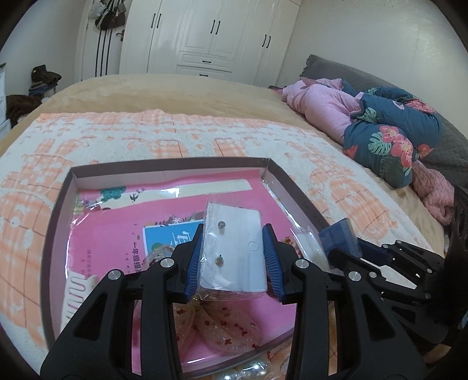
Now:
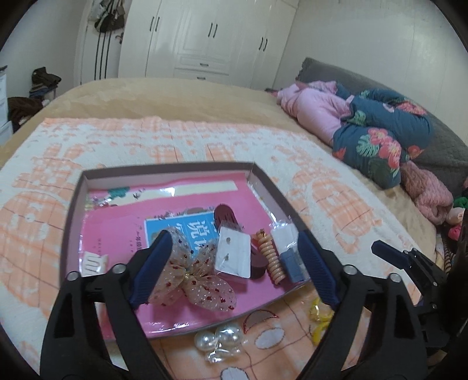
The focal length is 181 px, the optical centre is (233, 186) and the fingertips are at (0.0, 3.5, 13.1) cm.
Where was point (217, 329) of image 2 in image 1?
[240, 366]
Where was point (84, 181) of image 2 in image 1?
[73, 179]
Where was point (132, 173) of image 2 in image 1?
[130, 170]
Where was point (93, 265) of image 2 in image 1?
[77, 289]
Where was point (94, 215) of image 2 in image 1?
[84, 221]
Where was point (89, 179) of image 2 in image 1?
[79, 177]
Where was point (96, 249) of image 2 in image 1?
[85, 263]
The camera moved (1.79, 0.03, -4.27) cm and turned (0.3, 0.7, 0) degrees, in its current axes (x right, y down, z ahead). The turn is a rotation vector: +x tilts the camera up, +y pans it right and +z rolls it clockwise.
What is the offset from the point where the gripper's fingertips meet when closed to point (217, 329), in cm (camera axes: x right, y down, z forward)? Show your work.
Match in image 1: (240, 366)
Lens distortion: too large to triangulate
Estimated depth: about 11.8 cm
Right of the camera: about -1.4 cm
Down from the camera: about 12.3 cm
Offset = (right, down, depth) - fingertips = (-1.4, 12.3, 11.8) - (0.0, 3.5, 13.1) = (-1.4, 8.8, -1.3) cm
Would the fingertips close on that exact spot? no
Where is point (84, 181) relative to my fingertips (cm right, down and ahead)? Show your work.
Match in image 1: (73, 179)
Lens distortion: too large to triangulate
Estimated depth: about 20.1 cm
Right of the camera: about -22.2 cm
Down from the camera: about -0.7 cm
Offset = (right, down, depth) - fingertips = (-22.2, -0.7, 20.1) - (0.0, 3.5, 13.1) = (-22.2, -4.2, 7.0) cm
Would the fingertips close on that exact spot? no
